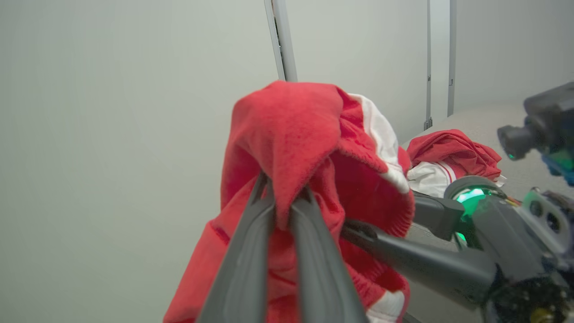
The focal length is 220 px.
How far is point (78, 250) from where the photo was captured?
0.479m

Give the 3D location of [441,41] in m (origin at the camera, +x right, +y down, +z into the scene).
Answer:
(0.861, -0.630, 1.183)

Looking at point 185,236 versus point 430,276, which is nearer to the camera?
point 430,276

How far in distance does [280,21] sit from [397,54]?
0.736 m

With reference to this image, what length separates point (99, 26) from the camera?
0.434 m

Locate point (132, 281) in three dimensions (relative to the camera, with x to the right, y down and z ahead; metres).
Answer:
(-0.408, 0.334, 0.559)

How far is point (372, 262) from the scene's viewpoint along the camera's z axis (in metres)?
0.123

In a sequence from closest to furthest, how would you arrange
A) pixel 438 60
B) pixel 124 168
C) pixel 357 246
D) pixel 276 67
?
pixel 357 246
pixel 124 168
pixel 276 67
pixel 438 60

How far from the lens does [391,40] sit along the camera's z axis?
1063 millimetres

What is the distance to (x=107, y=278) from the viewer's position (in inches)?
20.60

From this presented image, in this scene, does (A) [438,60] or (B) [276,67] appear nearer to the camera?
(B) [276,67]

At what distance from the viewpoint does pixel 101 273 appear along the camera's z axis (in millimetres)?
514

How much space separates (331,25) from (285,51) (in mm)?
237

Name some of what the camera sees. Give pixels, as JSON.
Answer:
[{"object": "cloth", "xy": [291, 130]}]

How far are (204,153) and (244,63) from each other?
286 mm

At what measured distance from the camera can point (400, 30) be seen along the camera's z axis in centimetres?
109.1

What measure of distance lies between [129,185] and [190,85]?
29.1cm

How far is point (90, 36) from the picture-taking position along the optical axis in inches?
16.92
